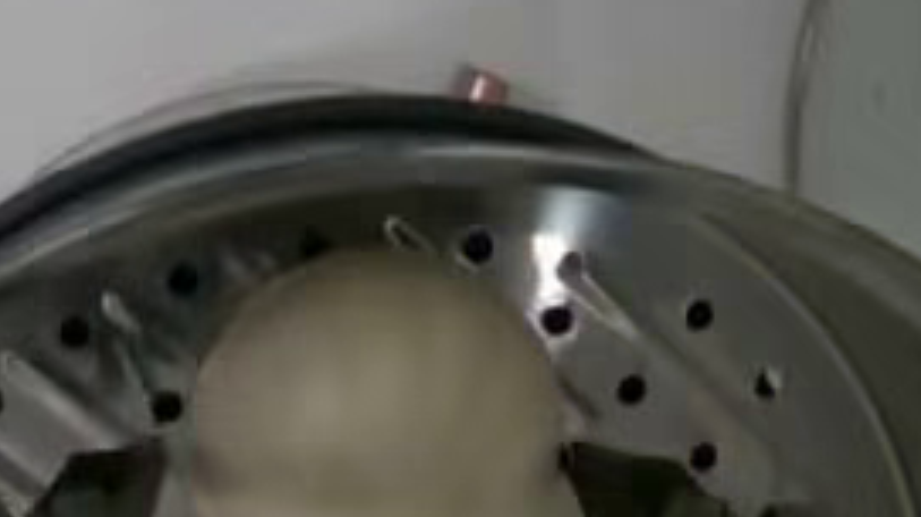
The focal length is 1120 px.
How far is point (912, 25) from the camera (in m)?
0.400
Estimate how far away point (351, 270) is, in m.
0.239
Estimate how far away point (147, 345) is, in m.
0.245
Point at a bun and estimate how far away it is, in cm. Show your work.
Position in the image: (375, 406)
Opposite edges: (188, 408), (572, 408)
Apparent size = 572 - 188 = 384 px
True size: about 8.2 cm
Depth = focal length * true size / apparent size = 1120 * 8.2 / 384 = 23.9 cm
